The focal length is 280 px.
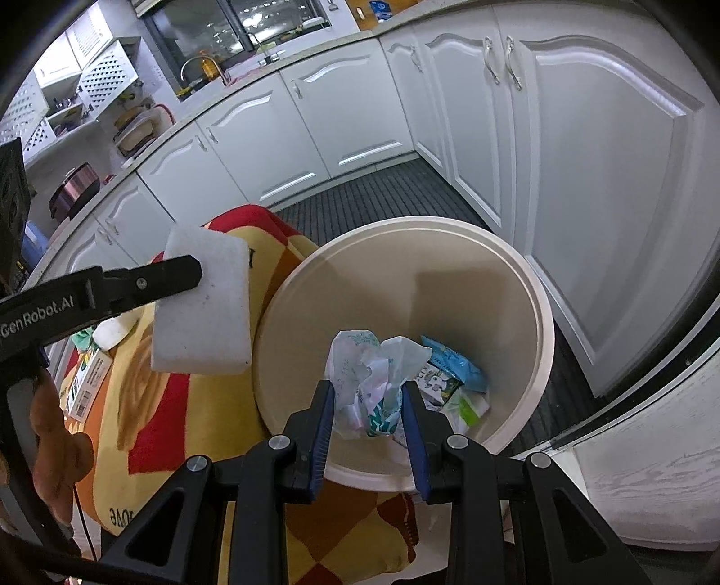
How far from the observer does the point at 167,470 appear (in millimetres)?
129

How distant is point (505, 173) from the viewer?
0.533m

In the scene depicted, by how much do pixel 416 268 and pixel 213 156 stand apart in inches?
52.29

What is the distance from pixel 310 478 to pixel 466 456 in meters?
0.045

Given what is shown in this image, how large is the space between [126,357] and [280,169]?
128.7 centimetres

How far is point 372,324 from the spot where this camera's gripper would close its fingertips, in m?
0.269

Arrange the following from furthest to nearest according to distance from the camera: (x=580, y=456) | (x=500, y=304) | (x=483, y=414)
1. (x=580, y=456)
2. (x=483, y=414)
3. (x=500, y=304)

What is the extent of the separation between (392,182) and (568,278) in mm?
983

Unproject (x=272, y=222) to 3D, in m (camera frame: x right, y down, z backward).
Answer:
(-0.110, -0.119, -0.312)

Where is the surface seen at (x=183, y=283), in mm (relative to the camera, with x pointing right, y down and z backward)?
(-93, -19, -122)

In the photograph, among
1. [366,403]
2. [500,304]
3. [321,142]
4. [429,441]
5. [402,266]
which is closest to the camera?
[429,441]

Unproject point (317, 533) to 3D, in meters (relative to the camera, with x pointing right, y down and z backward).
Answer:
(-0.039, 0.181, -0.183)

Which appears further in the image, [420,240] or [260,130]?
[260,130]

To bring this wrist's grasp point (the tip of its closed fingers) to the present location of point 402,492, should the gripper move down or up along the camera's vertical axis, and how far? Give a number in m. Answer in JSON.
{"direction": "down", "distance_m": 0.071}

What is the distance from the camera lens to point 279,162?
118.8 cm

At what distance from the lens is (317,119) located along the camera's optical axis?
104.5 centimetres

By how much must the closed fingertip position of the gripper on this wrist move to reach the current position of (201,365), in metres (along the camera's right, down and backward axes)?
(-0.087, -0.012, 0.000)

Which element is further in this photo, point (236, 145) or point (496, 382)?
point (236, 145)

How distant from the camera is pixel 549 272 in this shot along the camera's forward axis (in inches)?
20.58

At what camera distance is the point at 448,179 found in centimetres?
94.1

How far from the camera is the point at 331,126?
1083mm

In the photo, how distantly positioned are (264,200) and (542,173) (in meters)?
1.330

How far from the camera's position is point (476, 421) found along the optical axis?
0.358 m

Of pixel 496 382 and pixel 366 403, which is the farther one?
pixel 496 382

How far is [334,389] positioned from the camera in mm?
126

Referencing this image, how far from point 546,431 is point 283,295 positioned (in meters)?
0.575

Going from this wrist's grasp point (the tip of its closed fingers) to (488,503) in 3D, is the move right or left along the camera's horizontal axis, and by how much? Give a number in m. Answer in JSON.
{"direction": "right", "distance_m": 0.029}
